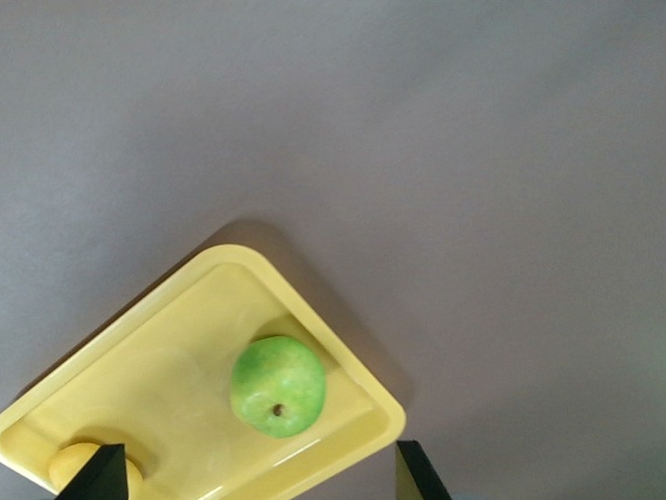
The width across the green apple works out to 8 cm.
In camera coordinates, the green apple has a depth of 35 cm.
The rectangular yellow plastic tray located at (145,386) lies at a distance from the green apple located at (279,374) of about 15 cm.
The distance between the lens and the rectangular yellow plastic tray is 43 cm.
